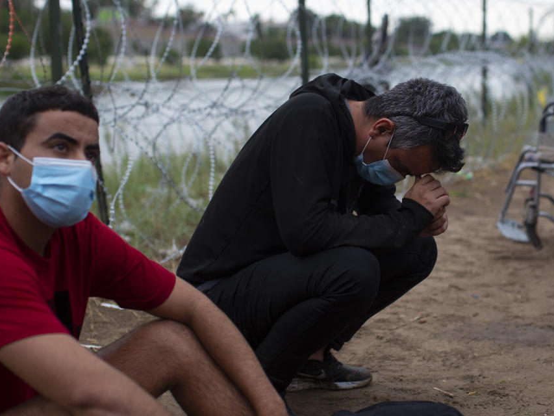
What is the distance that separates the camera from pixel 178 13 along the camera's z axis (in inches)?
140

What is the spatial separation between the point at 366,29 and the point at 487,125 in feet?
11.1

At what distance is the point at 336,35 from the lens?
19.1 feet

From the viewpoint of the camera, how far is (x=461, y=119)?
2241 mm

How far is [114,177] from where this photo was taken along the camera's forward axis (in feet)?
18.8

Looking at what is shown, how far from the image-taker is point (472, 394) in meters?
2.57

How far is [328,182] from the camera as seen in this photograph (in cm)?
215

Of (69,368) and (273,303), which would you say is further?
(273,303)

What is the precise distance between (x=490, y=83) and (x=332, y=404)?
20.2 feet

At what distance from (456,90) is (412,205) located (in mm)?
426

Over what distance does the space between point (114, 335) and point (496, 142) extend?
7056 millimetres

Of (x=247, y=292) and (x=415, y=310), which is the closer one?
(x=247, y=292)

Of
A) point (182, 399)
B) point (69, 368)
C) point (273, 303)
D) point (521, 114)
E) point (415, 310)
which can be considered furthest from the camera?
point (521, 114)

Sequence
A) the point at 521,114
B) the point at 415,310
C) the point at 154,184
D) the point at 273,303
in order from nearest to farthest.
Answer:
1. the point at 273,303
2. the point at 415,310
3. the point at 154,184
4. the point at 521,114

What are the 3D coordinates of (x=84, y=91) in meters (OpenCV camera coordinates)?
(-1.00, -0.61, 3.45)

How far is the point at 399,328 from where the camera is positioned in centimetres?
337

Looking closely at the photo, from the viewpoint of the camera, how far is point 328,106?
2187mm

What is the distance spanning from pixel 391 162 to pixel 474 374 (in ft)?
3.56

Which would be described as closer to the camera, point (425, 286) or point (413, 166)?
point (413, 166)

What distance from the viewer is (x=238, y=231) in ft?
7.54

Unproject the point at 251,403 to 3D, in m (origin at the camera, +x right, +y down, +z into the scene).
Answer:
(-0.07, 0.54, 1.84)

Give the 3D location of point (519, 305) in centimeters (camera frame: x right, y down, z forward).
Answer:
(136, 54, 366)

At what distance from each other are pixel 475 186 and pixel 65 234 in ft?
19.4
